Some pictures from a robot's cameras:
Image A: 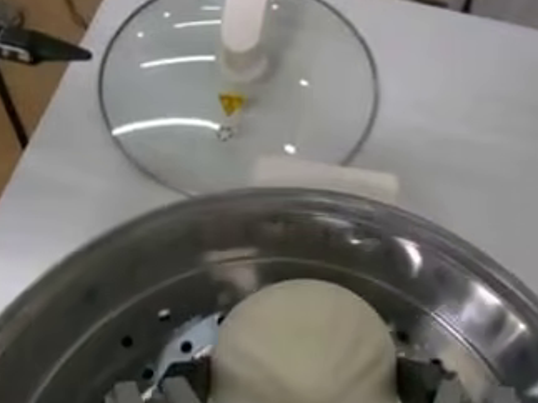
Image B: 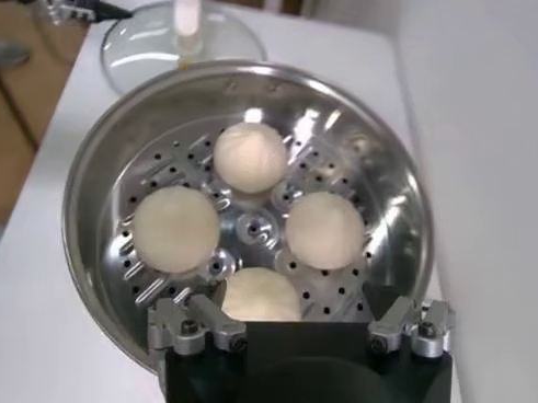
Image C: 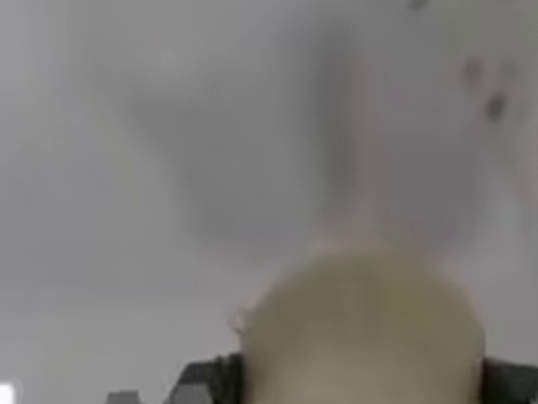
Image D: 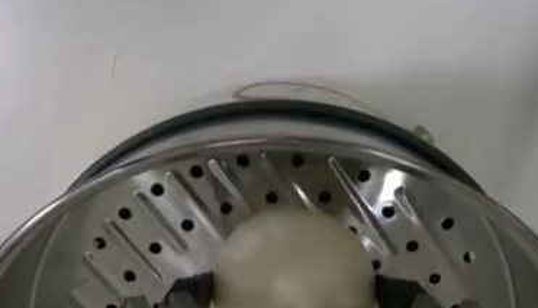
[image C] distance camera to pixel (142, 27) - 29 cm
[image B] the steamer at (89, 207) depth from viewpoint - 30 cm
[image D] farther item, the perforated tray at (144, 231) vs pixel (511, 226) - the perforated tray at (144, 231)
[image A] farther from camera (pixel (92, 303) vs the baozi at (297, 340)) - pixel (92, 303)
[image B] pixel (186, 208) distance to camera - 30 cm
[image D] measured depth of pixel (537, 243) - 18 cm
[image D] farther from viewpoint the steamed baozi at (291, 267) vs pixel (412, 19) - pixel (412, 19)
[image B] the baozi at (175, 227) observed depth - 30 cm
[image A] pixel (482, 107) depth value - 58 cm
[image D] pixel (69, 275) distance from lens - 26 cm
